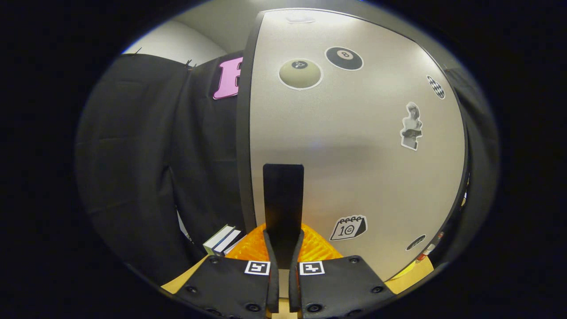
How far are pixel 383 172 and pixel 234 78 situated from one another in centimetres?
83.6

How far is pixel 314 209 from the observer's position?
5.70 inches

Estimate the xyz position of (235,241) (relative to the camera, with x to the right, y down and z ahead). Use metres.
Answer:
(-0.174, 0.293, 0.401)

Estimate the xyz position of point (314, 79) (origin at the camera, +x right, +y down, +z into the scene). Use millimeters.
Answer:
(29, -102, 125)

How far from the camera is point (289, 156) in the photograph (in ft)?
0.452

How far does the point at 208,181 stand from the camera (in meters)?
0.683

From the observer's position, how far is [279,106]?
13.3 centimetres

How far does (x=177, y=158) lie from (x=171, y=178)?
0.164 metres

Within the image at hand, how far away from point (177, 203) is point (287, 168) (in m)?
0.996

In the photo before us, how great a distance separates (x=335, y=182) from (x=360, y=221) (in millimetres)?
67

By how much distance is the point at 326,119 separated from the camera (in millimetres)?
131

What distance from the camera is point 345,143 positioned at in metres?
0.132

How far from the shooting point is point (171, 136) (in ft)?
2.289

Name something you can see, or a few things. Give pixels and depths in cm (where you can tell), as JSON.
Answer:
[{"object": "calendar", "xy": [349, 228], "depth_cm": 14.5}, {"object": "tan worktop", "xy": [177, 284]}, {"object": "black eight ball", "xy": [344, 58]}, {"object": "figure cutout", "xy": [411, 126]}, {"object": "dark edge strip", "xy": [245, 133], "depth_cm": 13.9}, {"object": "beige ball", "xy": [300, 73], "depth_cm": 12.5}]

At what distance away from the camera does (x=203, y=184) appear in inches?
27.13

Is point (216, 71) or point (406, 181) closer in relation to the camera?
point (406, 181)

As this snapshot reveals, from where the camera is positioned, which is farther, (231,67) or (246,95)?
(231,67)
